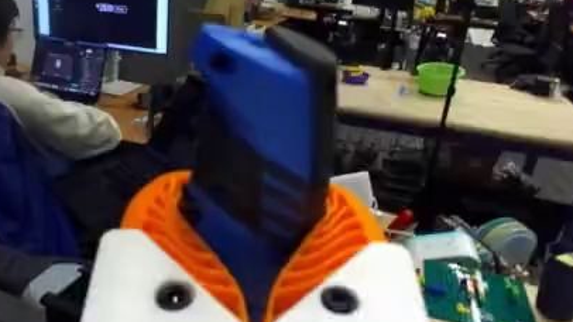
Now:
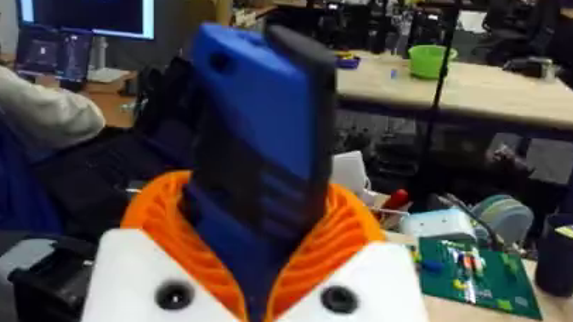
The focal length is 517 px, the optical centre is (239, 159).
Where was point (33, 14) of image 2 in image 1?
[49, 27]
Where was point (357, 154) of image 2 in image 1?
[364, 175]
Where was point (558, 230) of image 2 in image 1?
[558, 258]
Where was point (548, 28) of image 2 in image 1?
[557, 45]
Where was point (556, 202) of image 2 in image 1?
[561, 224]
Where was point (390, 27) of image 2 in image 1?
[398, 41]
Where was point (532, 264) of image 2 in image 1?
[534, 289]
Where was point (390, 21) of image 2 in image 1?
[398, 35]
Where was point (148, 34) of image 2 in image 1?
[162, 49]
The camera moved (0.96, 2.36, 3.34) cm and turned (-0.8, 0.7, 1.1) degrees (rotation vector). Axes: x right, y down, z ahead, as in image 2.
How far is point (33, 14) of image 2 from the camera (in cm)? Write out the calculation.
Same point in image 1: (49, 27)
Lens distortion: small
Corrected for the turn = (49, 27) rotated by (0.8, -0.7, -1.1) degrees = (38, 22)
Disparity in y = 22 - 14 = 8 px, too small to triangulate
Depth ≈ 196.3 cm
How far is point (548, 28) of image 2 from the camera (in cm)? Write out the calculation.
Same point in image 1: (557, 45)
Lens distortion: small
Corrected for the turn = (557, 45) rotated by (0.8, -0.7, -1.1) degrees = (547, 32)
Disparity in y = 32 - 28 = 4 px, too small to triangulate
Depth ≈ 548.9 cm
